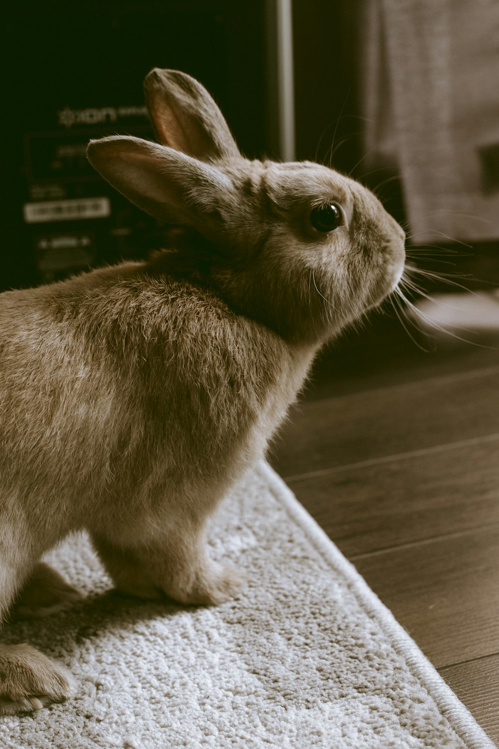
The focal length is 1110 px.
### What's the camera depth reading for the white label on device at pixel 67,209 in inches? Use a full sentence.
The estimated depth of the white label on device at pixel 67,209 from the camera is 29.0 inches.

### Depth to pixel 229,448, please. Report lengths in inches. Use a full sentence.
In this image, the depth of pixel 229,448 is roughly 19.4 inches.

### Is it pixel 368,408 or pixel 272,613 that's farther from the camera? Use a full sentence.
Depth comparison of pixel 368,408 and pixel 272,613: the farther is pixel 368,408.

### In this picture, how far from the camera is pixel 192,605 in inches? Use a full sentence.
The distance from the camera to pixel 192,605 is 21.2 inches.

